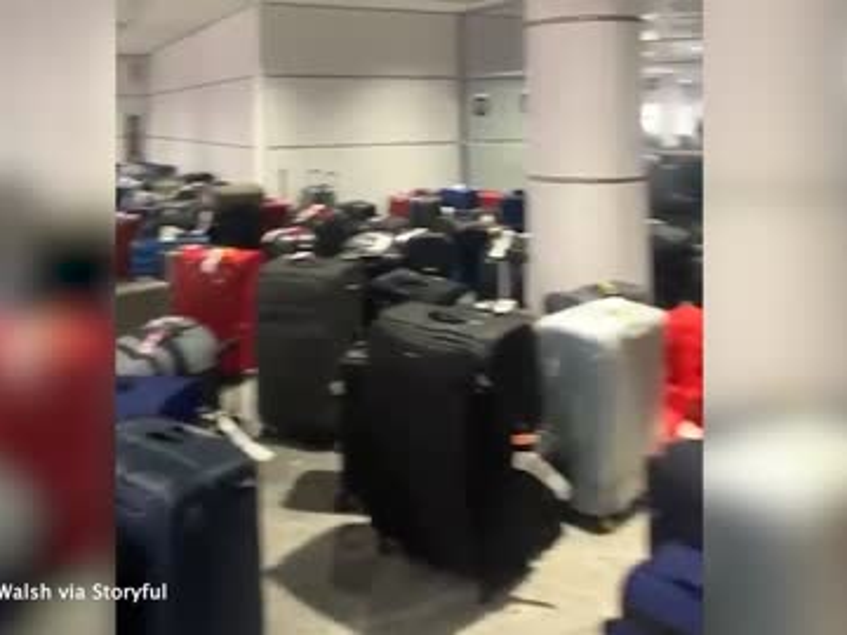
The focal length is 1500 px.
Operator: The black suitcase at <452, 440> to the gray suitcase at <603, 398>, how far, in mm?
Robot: About 567 millimeters apart.
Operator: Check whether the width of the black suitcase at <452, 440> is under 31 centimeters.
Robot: nope
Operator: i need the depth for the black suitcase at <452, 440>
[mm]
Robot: The camera is 4400 millimeters from the black suitcase at <452, 440>.
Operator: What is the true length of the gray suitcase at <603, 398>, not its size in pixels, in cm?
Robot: That's around 68.6 centimeters.
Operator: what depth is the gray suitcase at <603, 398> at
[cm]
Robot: 468.5 centimeters from the camera.
